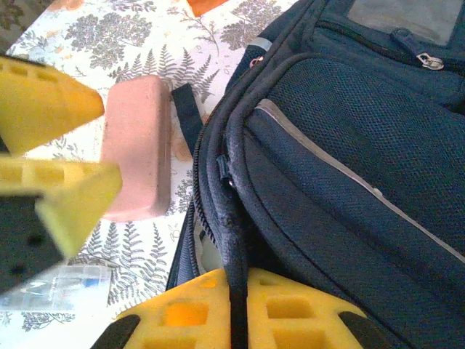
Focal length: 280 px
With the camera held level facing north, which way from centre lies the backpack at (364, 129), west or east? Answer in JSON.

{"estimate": "east"}

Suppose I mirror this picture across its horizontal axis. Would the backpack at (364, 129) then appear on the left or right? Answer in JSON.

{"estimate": "right"}

